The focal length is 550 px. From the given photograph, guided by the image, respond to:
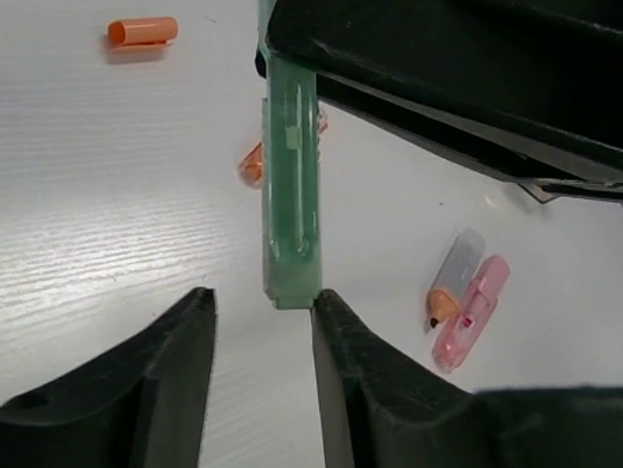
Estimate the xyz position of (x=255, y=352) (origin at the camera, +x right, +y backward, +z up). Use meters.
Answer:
(-0.032, -0.307, -0.066)

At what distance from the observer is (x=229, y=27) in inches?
15.64

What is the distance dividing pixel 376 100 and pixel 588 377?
43.2 cm

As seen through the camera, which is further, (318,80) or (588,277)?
(588,277)

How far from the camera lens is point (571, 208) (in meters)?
0.57

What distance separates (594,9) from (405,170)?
0.34 m

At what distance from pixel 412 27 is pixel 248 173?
0.825 feet

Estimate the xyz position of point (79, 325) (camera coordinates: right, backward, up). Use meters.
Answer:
(-0.112, -0.259, -0.044)

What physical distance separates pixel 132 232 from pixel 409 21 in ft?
0.73

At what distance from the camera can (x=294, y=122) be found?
0.388 feet

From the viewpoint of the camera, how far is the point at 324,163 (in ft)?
1.30

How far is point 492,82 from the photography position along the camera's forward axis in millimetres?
109

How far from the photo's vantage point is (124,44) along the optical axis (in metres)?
0.32

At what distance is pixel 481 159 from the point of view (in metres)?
0.15

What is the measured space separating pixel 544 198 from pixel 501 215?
0.214ft

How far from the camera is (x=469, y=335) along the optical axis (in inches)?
15.75

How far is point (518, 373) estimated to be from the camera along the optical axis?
42.7 cm

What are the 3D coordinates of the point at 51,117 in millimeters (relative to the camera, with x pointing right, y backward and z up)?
(-142, -292, 64)

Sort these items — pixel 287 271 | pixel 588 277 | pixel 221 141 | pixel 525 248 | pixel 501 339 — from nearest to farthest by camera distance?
pixel 287 271 < pixel 221 141 < pixel 501 339 < pixel 525 248 < pixel 588 277

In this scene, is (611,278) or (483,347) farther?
(611,278)

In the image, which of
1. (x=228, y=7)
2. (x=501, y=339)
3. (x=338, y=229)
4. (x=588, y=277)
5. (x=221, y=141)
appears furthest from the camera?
(x=588, y=277)

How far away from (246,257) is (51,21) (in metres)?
0.18

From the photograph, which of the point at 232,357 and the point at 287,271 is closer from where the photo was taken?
the point at 287,271
